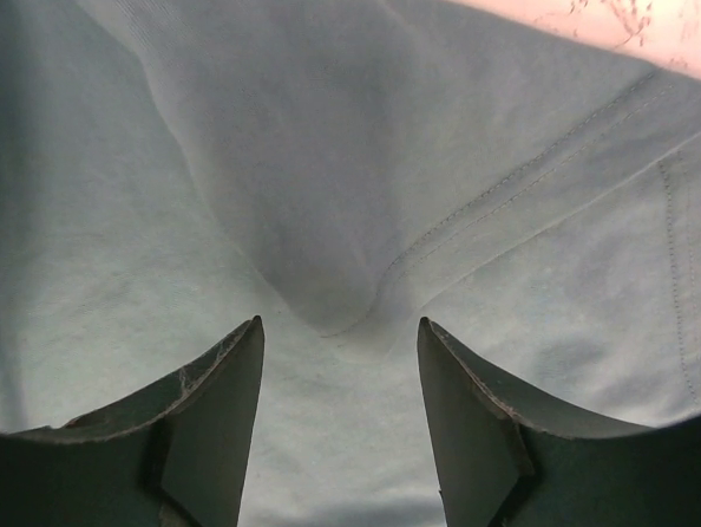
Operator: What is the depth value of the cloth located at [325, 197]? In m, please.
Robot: 0.155 meters from the camera.
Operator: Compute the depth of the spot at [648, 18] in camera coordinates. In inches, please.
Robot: Estimated at 5.8 inches.
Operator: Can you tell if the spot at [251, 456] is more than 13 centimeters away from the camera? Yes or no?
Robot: Yes
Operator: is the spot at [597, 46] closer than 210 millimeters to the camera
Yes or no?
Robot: Yes
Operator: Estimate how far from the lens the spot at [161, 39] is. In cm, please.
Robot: Around 13.3 centimeters.
